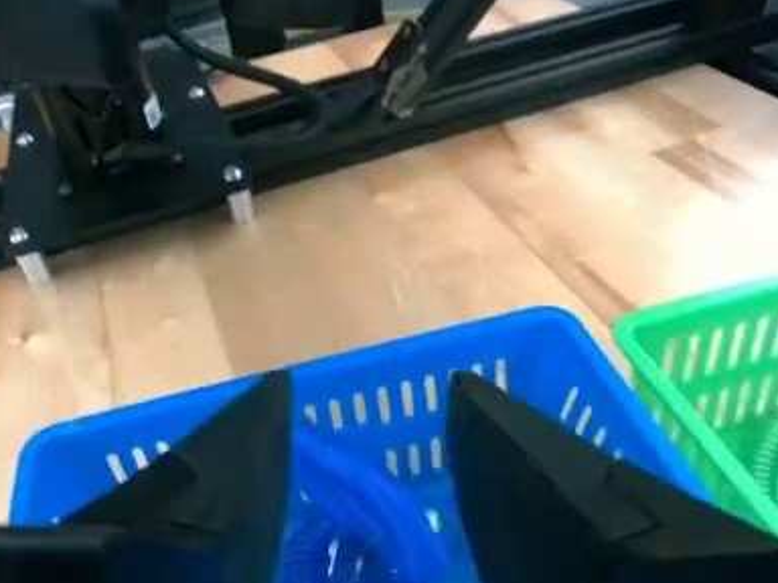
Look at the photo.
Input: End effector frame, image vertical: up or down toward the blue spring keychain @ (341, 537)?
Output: down
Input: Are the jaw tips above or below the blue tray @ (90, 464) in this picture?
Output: above
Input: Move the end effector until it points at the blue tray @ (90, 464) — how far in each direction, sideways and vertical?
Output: left: 69 mm, down: 50 mm
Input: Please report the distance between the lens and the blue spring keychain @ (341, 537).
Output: about 186 mm
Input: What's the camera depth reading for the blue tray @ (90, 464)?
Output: about 177 mm
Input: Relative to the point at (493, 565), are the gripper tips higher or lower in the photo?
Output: higher
